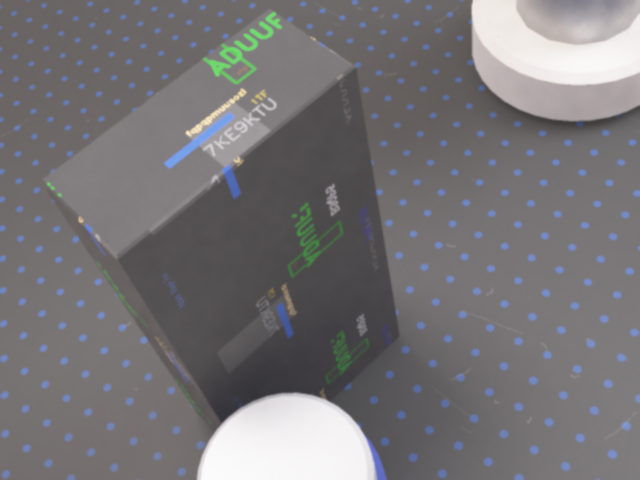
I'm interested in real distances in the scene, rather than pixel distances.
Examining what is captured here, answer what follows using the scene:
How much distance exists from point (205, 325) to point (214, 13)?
0.30 m

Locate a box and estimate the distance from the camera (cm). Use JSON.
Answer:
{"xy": [243, 222], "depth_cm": 27.4}

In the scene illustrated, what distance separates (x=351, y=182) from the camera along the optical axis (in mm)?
304

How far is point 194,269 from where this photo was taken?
0.27m

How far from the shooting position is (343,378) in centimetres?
39.6

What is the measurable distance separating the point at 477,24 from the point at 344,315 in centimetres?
19.0

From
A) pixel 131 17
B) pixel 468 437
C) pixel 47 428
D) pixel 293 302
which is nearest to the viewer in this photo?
pixel 293 302

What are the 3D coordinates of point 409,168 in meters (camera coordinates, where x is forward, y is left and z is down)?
(0.464, -0.045, -0.036)

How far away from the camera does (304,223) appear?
11.76 inches

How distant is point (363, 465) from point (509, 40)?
252 mm

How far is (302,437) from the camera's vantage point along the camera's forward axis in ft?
0.96

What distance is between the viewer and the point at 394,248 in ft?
1.44

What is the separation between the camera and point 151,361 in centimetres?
42.6

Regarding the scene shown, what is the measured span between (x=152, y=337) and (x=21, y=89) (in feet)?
0.90

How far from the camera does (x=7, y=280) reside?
0.46 meters

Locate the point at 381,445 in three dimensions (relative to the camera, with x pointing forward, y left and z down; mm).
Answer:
(388, -26, 87)

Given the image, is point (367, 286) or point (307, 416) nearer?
point (307, 416)

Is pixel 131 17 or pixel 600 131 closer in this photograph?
pixel 600 131
